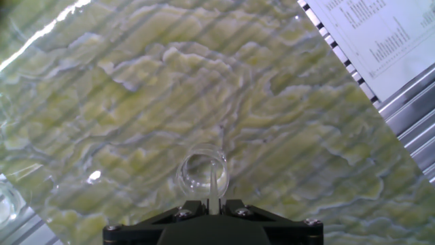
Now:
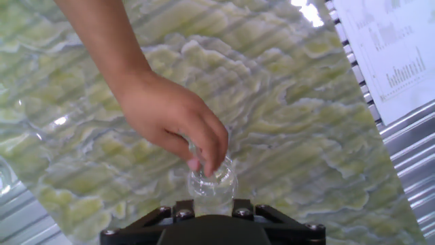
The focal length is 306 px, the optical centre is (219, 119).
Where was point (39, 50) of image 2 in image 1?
[37, 78]
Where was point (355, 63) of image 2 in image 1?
[335, 44]
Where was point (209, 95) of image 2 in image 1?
[195, 97]
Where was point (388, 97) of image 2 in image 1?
[378, 73]
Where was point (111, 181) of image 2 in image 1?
[112, 196]
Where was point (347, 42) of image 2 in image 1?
[322, 25]
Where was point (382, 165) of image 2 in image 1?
[390, 146]
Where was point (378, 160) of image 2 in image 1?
[384, 141]
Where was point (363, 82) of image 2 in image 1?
[348, 62]
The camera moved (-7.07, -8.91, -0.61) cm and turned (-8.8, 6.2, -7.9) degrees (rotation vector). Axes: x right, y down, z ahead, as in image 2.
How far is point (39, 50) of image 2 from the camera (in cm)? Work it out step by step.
In image 1: (37, 78)
Lens distortion: small
Corrected for the turn = (37, 78) rotated by (8.8, -6.2, 7.9) degrees = (-8, -7)
Disparity in y = -7 − 50 = -57 px
Pixels from centre = -7 − 119 = -126 px
Depth = (focal length × move down − pixels from centre × move ahead) ÷ disparity = (306 × (-8.91) − (-126) × (-0.61)) ÷ (-57) = (-2726.46 − 76.86) ÷ (-57) = -2803.32 ÷ (-57) = 49.2 cm
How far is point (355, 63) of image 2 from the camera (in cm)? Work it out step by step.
In image 1: (335, 44)
Lens distortion: small
Corrected for the turn = (335, 44) rotated by (8.8, -6.2, 7.9) degrees = (315, 11)
Disparity in y = 11 − 63 = -52 px
Pixels from centre = 11 − 119 = -108 px
Depth = (focal length × move down − pixels from centre × move ahead) ÷ disparity = (306 × (-8.91) − (-108) × (-0.61)) ÷ (-52) = (-2726.46 − 65.88) ÷ (-52) = -2792.34 ÷ (-52) = 53.7 cm
